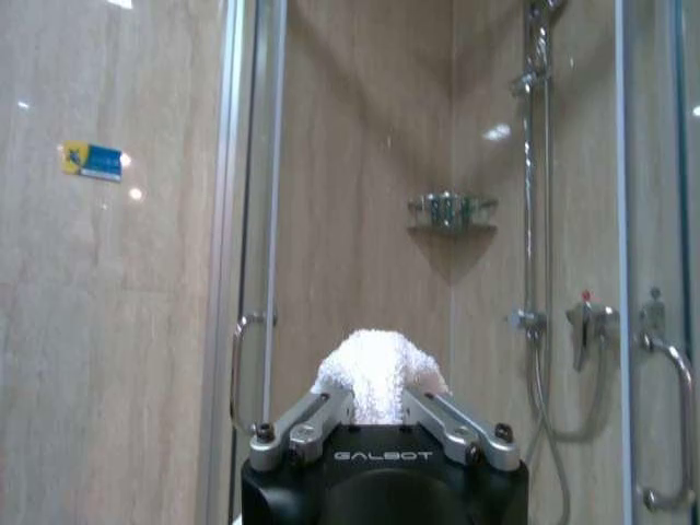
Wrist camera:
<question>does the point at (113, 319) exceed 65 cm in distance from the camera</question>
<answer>yep</answer>
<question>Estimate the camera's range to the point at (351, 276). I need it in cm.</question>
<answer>116.6 cm</answer>
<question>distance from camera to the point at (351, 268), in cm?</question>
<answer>116.7 cm</answer>
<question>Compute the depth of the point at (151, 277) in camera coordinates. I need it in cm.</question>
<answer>91.1 cm</answer>
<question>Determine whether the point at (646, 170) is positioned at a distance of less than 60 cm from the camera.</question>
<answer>yep</answer>
